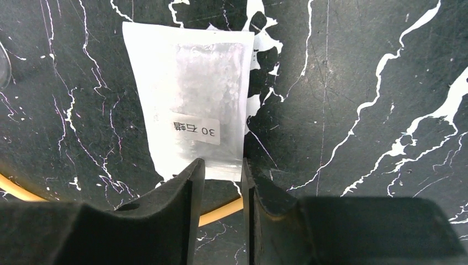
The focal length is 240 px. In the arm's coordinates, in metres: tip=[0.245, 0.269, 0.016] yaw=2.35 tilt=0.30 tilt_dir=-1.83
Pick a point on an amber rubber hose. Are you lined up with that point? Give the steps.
Amber rubber hose: at (234, 206)
Spot straight below the gripper: (222, 161)
Gap right in the picture ≈ 0.009 m
Gap up in the picture ≈ -0.044 m
Picture right, in the arm's axes = (cos(yaw), sin(yaw)) = (cos(2.35), sin(2.35)) = (-0.703, 0.711)
Picture up, in the arm's axes = (-sin(yaw), cos(yaw)) = (-0.711, -0.703)
Move = gap right × picture right + gap up × picture up = 0.009 × (-0.703, 0.711) + (-0.044) × (-0.711, -0.703) = (0.025, 0.037) m
Target = tip + move = (0.245, 0.269) + (0.025, 0.037) = (0.270, 0.306) m
Distance to move = √(0.025² + 0.037²) = 0.045 m
Lined up (within 0.02 m)? 0.045 ≥ 0.02, so no
